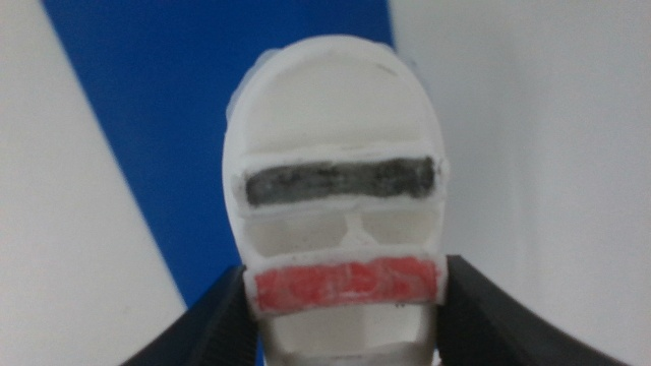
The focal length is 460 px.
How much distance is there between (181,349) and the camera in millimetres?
79

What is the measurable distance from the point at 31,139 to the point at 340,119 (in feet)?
0.440

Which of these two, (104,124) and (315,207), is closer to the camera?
(315,207)

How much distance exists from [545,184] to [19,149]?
8.61 inches

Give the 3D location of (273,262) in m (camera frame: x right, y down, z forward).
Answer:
(-0.012, 0.017, 0.100)

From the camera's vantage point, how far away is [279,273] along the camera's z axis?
99 mm

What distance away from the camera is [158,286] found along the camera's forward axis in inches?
7.85

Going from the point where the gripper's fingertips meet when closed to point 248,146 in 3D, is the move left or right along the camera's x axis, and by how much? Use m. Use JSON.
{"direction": "left", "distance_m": 0.022}

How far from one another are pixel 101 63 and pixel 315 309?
130 mm

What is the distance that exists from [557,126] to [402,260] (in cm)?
14.0

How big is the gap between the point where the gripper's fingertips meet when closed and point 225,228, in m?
0.094

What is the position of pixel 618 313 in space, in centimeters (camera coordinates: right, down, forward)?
(15.2, 6.8, 24.4)

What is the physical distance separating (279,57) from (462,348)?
3.02 inches

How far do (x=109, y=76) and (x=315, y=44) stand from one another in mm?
104

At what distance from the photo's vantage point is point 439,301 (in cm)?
10.6

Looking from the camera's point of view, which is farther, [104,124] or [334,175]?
[104,124]

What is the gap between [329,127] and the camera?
4.03 inches

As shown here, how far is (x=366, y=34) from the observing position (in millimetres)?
183

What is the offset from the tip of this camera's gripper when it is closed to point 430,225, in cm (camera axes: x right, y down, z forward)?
(2.4, -1.7, 1.0)

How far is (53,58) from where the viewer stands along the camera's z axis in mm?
167

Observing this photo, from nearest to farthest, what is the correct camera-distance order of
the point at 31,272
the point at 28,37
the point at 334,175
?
the point at 334,175, the point at 28,37, the point at 31,272

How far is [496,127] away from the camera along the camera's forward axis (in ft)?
0.652

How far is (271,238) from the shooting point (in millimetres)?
103

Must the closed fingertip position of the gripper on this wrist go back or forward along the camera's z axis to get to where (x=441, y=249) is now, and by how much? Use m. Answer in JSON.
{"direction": "forward", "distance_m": 0.098}

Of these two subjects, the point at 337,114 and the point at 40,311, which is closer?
the point at 337,114

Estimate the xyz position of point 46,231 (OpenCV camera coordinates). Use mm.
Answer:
(-112, 18, 183)

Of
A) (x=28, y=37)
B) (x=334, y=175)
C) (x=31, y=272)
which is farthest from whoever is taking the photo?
(x=31, y=272)
